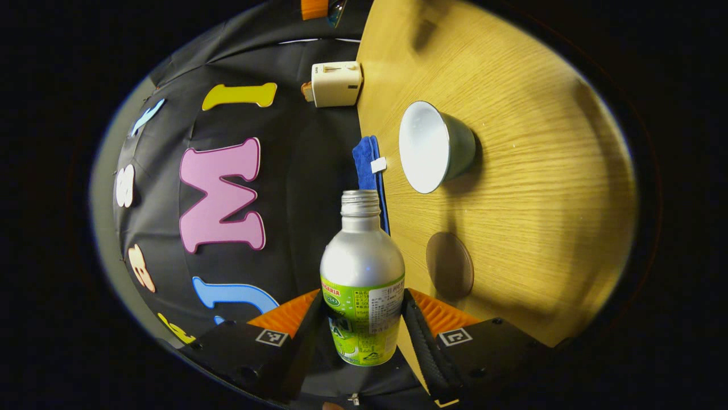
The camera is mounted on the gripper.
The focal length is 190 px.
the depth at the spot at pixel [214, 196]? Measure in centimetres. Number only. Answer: 35.8
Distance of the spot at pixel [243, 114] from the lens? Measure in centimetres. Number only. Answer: 37.6
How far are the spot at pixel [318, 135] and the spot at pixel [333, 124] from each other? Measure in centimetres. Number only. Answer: 6.1
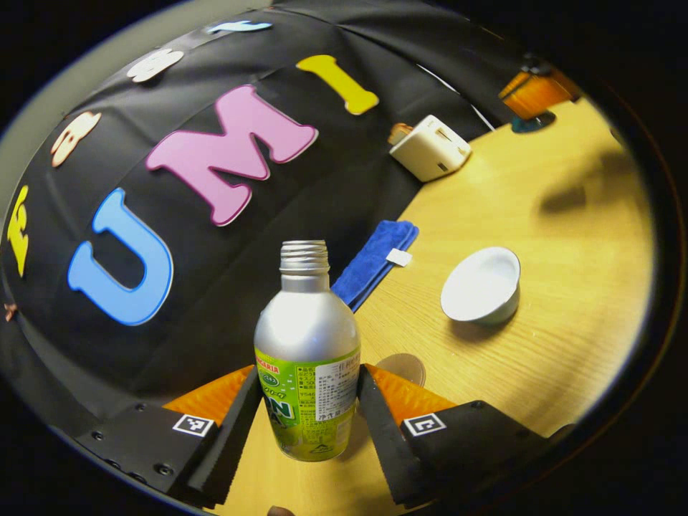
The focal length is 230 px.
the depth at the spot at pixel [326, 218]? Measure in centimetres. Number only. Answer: 50.1
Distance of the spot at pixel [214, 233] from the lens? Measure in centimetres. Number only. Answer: 41.0
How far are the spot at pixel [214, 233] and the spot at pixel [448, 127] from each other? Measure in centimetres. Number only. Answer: 72.6
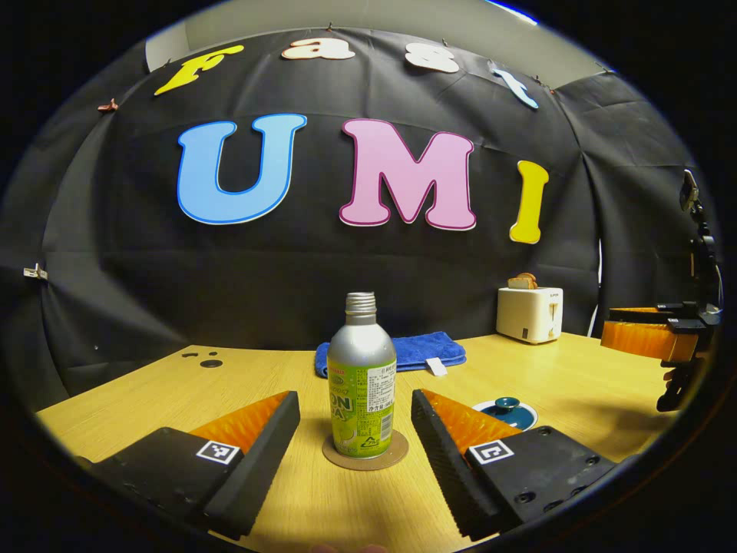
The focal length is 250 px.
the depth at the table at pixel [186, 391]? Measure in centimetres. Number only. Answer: 29.3
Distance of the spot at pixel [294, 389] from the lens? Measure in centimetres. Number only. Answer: 37.1
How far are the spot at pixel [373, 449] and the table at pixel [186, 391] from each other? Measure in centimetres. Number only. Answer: 33.5
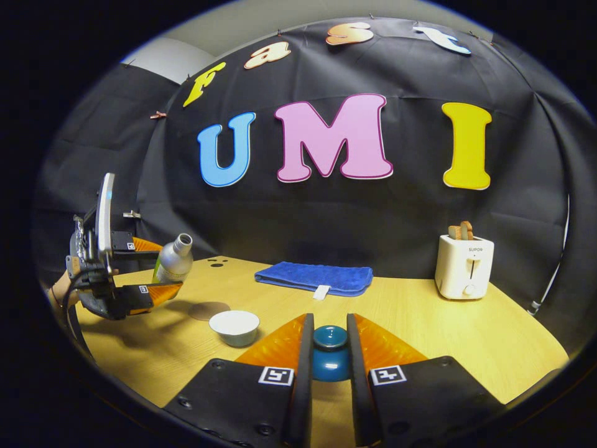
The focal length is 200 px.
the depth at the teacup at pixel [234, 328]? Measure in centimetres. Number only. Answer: 28.0
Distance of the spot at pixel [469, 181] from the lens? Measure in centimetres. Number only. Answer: 38.7
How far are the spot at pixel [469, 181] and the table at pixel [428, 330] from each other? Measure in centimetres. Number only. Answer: 45.1
